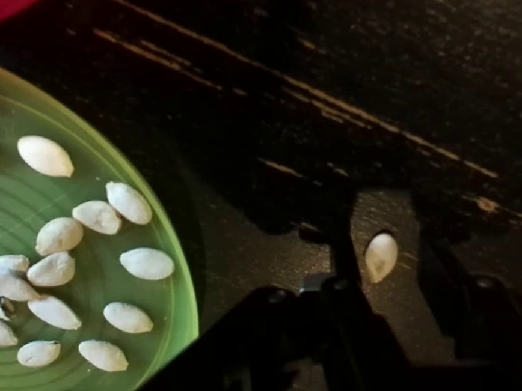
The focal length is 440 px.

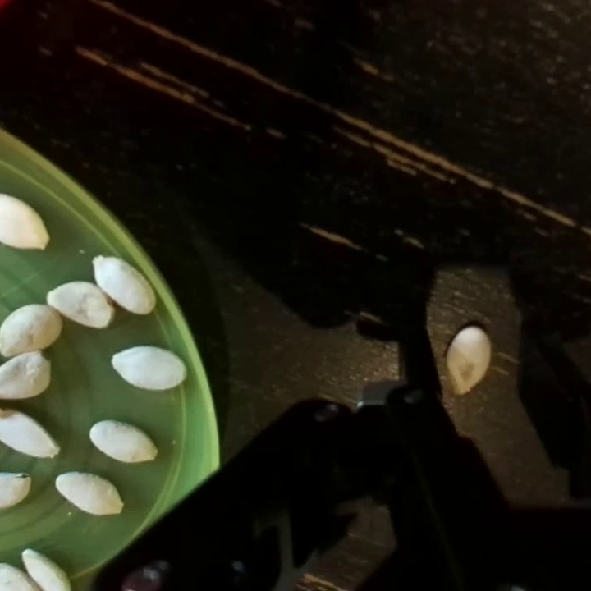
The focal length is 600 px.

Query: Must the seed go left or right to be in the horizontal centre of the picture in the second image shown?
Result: right
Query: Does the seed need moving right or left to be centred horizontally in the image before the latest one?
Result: right
